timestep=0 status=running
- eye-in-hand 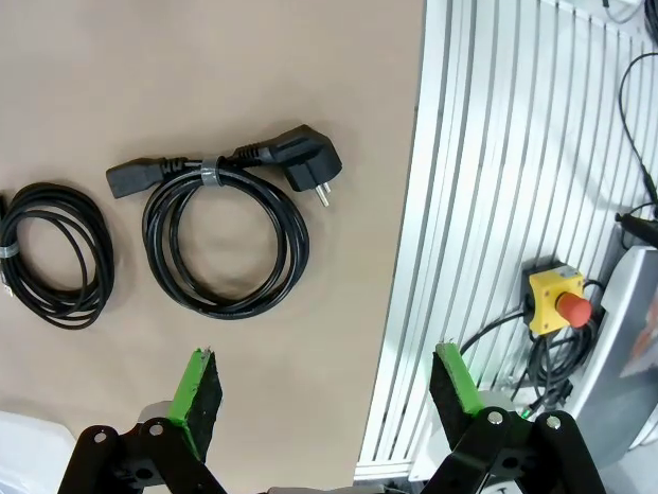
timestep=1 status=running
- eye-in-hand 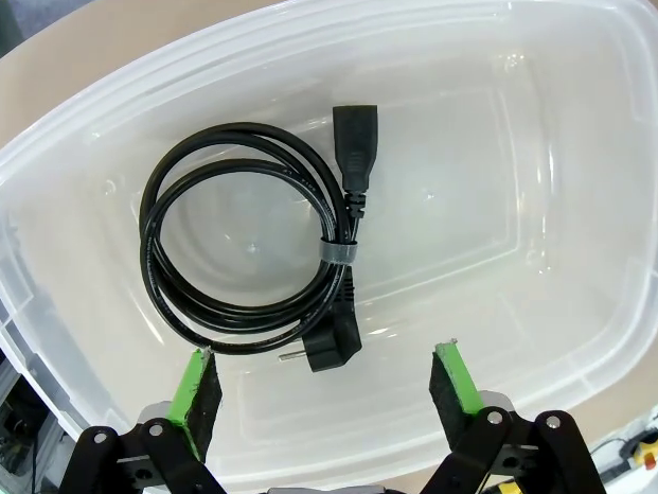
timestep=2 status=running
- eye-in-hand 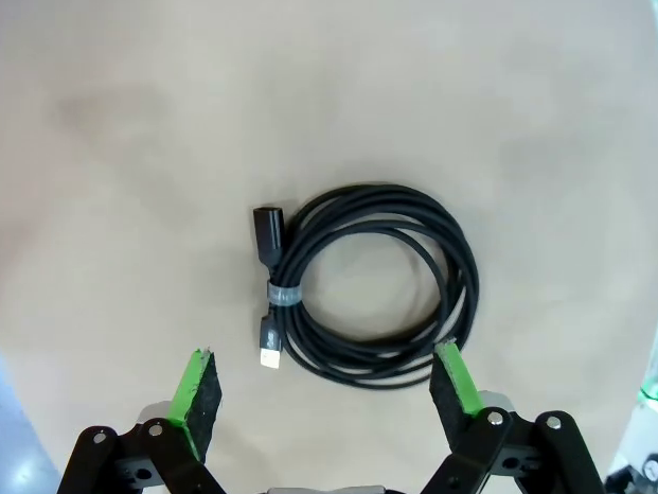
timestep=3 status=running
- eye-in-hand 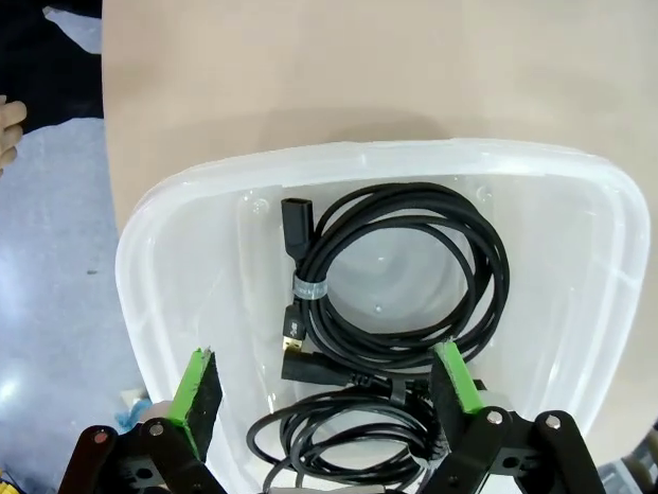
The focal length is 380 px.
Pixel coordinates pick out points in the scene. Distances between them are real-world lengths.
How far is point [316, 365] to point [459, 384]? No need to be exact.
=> 140 millimetres.
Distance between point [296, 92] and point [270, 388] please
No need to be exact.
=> 198 millimetres.
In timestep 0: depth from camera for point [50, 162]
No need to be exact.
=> 243 millimetres.
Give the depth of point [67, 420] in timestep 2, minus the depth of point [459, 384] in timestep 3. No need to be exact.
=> 138 millimetres.
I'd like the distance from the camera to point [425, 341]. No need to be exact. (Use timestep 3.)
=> 236 millimetres.
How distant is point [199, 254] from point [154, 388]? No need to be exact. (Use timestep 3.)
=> 66 millimetres.
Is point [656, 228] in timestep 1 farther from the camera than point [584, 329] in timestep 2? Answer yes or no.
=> No.
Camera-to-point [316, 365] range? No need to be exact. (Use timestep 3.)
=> 236 millimetres.
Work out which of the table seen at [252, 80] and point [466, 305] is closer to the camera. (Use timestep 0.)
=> The table seen at [252, 80].
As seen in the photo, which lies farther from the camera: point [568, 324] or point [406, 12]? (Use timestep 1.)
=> Point [568, 324].
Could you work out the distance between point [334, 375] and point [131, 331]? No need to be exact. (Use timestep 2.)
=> 138 millimetres.
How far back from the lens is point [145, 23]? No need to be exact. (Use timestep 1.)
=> 177 millimetres.
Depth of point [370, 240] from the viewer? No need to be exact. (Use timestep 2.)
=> 227 millimetres.
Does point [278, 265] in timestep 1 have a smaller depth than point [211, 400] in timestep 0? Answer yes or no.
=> No.
